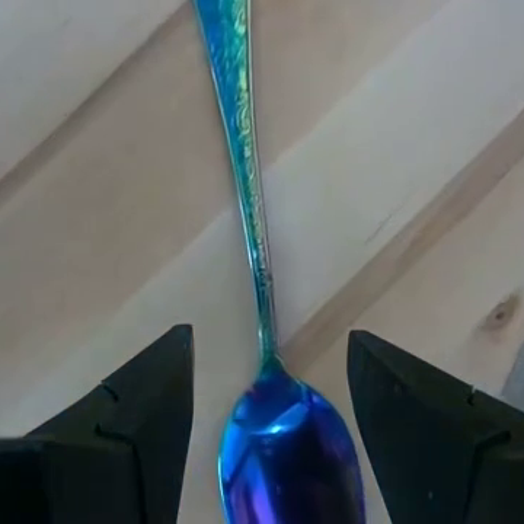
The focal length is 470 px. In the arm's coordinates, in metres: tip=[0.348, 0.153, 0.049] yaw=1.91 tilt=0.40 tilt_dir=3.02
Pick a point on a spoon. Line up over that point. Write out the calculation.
Spoon: pixel (290, 481)
Where the gripper would land: (246, 328)
Offset right in the picture ≈ 0.010 m
Offset up in the picture ≈ -0.042 m
Picture right, in the arm's axes = (cos(yaw), sin(yaw)) = (cos(1.91), sin(1.91)) = (-0.333, 0.943)
Picture up, in the arm's axes = (-sin(yaw), cos(yaw)) = (-0.943, -0.333)
Move = offset right · picture right + offset up · picture up = 0.010 · (-0.333, 0.943) + (-0.042) · (-0.943, -0.333) = (0.036, 0.023) m
New position = tip + move = (0.348, 0.153) + (0.036, 0.023) = (0.384, 0.176) m
Length of the move = √(0.036² + 0.023²) = 0.043 m
Lined up before the move (within 0.02 m)? 0.043 ≥ 0.02, so no
